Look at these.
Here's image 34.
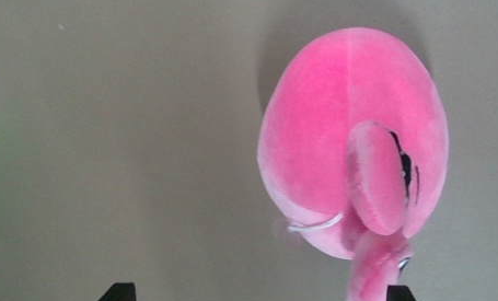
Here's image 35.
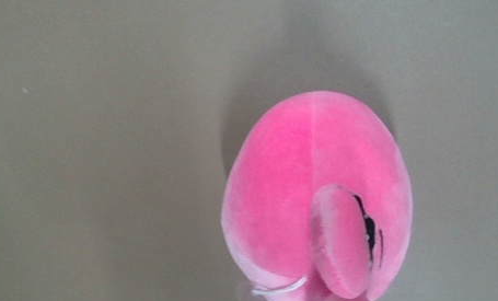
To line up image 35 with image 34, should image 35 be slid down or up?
up
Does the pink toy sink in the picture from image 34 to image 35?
yes
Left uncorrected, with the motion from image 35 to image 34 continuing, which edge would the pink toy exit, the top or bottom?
top
